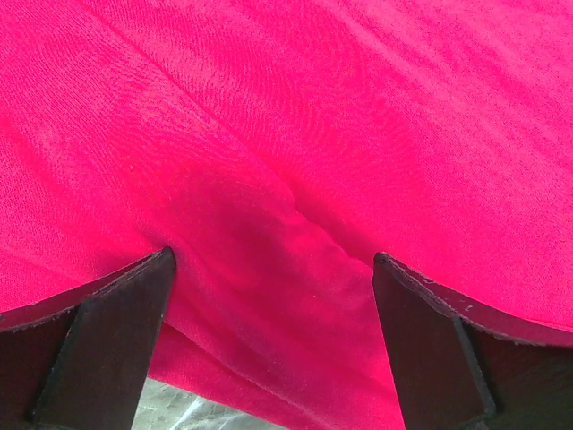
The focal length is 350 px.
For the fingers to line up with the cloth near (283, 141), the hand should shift 4 mm right.
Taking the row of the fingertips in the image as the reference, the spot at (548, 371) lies below it.
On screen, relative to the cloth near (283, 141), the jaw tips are lower.
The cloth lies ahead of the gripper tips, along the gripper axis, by 46 mm.
